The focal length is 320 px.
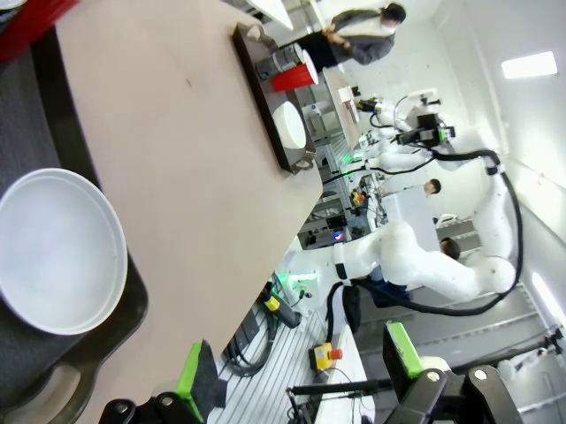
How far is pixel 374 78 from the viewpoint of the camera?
14.183ft

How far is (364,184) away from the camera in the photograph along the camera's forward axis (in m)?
2.471

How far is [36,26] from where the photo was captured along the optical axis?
0.189m

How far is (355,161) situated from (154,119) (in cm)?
221.1

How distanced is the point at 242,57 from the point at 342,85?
2007 millimetres

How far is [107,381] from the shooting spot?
0.239m

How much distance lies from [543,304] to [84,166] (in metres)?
4.012

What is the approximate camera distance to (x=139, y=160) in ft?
1.148

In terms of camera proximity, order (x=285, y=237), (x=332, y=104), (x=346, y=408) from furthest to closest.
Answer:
1. (x=332, y=104)
2. (x=346, y=408)
3. (x=285, y=237)

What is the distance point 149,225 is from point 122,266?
11.8 cm

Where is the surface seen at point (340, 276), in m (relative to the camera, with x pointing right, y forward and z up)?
(0.183, 0.898, -0.166)

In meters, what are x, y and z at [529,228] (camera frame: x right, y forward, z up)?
(2.976, 2.942, -0.110)

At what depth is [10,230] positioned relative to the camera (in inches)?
6.80

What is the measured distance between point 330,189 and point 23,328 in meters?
2.231

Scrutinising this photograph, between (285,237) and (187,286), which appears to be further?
(285,237)

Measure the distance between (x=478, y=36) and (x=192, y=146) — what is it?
14.037 ft

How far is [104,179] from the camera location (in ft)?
0.972

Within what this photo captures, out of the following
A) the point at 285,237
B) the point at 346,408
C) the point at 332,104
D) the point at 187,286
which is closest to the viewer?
the point at 187,286

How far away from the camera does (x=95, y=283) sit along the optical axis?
0.727ft

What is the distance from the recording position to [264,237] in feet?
1.893

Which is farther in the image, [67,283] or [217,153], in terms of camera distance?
[217,153]

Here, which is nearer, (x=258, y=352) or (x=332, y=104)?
(x=258, y=352)

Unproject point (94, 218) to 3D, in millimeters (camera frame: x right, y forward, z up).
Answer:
(-142, 224, 0)
